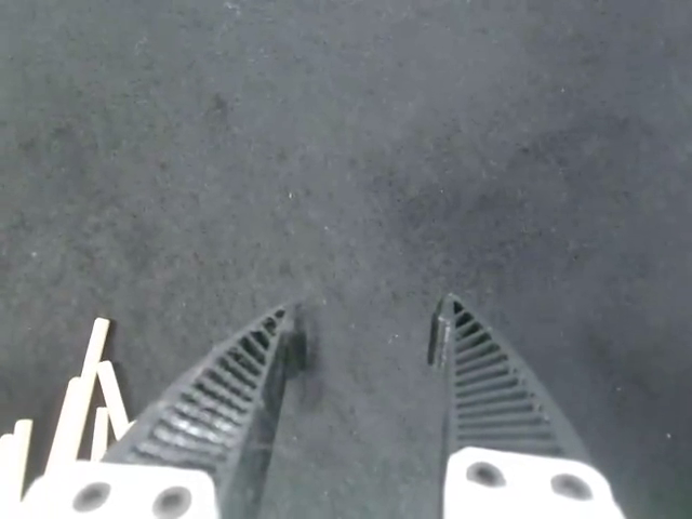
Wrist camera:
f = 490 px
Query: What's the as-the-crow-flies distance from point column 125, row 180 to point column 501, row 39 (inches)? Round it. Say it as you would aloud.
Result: Seven inches.
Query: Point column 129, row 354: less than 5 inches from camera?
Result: No.
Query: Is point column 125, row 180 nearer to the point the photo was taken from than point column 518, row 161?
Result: No.
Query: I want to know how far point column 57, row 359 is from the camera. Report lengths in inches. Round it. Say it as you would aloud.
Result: Eight inches.
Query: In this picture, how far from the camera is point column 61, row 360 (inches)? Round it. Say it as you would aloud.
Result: Eight inches.
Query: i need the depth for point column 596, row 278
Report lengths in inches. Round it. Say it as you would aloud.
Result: Seven inches.
